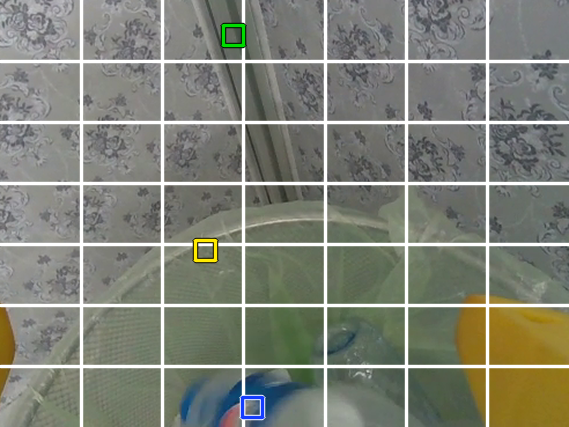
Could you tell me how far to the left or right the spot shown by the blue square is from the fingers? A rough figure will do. Right by 1 centimetre
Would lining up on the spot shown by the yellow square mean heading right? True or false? False
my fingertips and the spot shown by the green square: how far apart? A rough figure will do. 33 centimetres
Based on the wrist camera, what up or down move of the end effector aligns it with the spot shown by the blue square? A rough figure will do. Down by 14 centimetres
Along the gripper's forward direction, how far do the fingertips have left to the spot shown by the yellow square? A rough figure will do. 13 centimetres
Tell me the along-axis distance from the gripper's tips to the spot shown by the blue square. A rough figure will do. 8 centimetres
